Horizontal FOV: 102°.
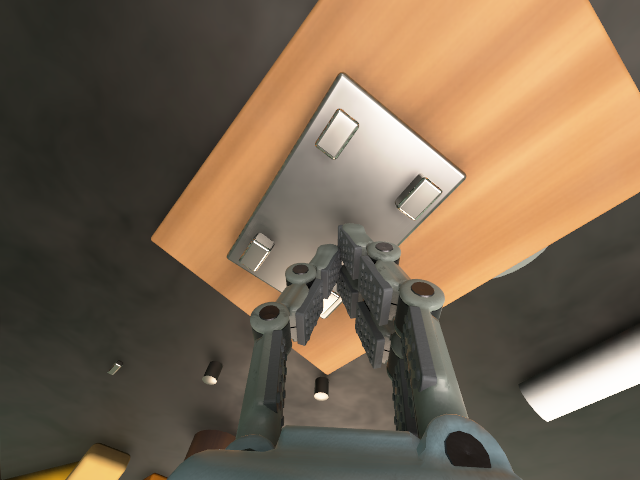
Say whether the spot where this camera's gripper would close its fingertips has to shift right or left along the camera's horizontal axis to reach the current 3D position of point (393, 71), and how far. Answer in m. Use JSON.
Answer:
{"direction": "right", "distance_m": 0.028}

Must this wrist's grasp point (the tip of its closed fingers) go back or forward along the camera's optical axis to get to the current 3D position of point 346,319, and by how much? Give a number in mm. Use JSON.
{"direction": "forward", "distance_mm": 72}

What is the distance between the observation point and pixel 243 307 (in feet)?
0.74

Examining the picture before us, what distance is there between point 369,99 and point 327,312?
0.14 m

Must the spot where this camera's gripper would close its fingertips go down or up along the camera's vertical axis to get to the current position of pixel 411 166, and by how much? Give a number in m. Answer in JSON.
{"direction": "up", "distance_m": 0.055}

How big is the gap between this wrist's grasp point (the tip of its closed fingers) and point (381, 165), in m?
0.06

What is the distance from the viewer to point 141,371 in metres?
0.31

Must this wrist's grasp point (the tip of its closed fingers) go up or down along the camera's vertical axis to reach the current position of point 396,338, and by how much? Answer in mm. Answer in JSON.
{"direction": "down", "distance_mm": 26}

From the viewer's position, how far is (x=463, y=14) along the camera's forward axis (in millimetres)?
125

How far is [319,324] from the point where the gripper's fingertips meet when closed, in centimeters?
9.8

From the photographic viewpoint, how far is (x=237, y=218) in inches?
7.39

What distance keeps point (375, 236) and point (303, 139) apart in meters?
0.07

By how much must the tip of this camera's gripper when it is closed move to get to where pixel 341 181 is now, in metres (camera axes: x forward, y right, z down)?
(0.008, 0.002, -0.048)

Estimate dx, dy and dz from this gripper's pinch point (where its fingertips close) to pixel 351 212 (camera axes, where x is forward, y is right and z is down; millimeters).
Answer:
(16, 9, -31)

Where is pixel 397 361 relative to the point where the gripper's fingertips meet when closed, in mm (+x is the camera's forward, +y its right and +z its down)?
(-44, 19, 33)

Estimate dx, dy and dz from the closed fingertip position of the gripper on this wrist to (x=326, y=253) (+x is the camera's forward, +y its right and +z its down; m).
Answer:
(-0.009, -0.008, -0.007)

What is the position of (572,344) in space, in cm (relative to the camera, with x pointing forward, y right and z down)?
(25.1, 24.4, 10.1)

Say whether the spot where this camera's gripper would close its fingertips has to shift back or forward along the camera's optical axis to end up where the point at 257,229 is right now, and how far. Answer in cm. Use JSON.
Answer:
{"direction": "forward", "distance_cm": 2.9}

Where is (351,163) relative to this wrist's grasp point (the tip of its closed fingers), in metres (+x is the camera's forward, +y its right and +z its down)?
(0.003, 0.007, -0.057)

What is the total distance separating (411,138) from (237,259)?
136mm
